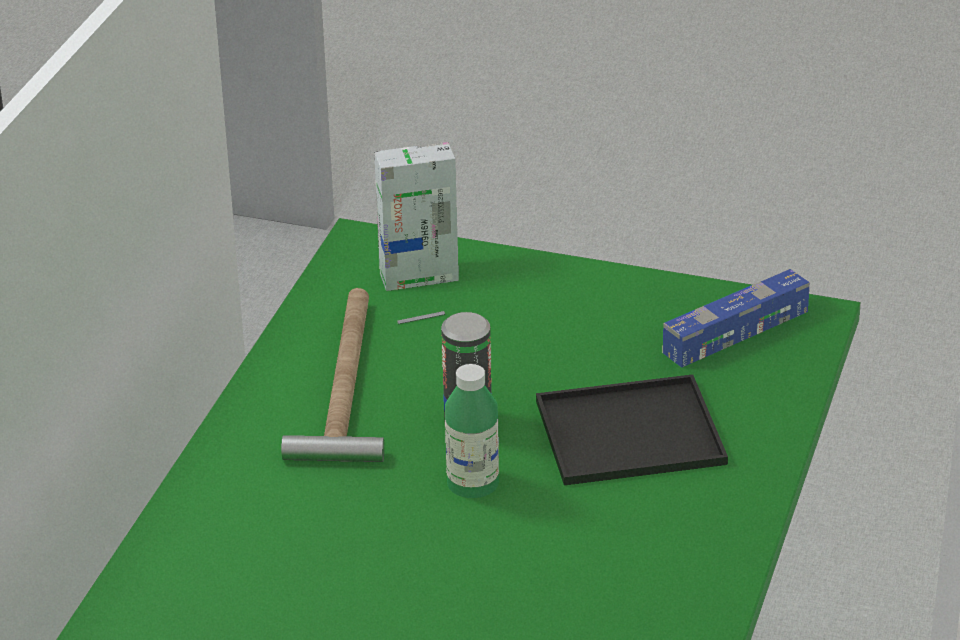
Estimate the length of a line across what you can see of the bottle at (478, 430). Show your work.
Physical span ≈ 5.5 cm
Edge pixels: (445, 431), (497, 430)
Span in pixels = sqrt((497 - 445)^2 + (431 - 430)^2) = 52 px
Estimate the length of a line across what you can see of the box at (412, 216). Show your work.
Physical span ≈ 9.5 cm
Edge pixels: (377, 218), (456, 214)
Span in pixels = sqrt((456 - 377)^2 + (218 - 214)^2) = 79 px
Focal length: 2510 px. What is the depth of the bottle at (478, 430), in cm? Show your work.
Depth = focal length * physical span / span in pixels = 2510 * 5.5 / 52 = 265.5 cm
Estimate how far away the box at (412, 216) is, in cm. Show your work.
Depth = focal length * physical span / span in pixels = 2510 * 9.5 / 79 = 301.8 cm
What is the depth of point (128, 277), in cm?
292.3
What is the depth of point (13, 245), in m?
2.619
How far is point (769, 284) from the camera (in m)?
2.933
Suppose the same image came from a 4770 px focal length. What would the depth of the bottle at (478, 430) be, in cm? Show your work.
Depth = focal length * physical span / span in pixels = 4770 * 5.5 / 52 = 504.5 cm
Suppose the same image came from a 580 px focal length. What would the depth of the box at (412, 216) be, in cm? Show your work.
Depth = focal length * physical span / span in pixels = 580 * 9.5 / 79 = 69.7 cm
